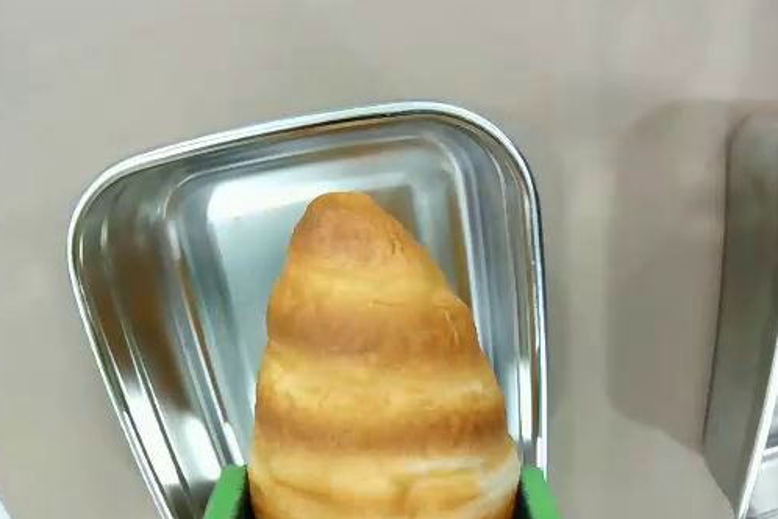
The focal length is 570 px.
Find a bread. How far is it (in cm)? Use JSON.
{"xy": [385, 460], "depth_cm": 10.8}
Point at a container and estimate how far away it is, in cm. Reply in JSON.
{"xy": [180, 233], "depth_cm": 19.3}
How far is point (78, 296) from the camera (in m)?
0.141
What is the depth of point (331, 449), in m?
0.109
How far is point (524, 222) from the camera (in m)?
0.145
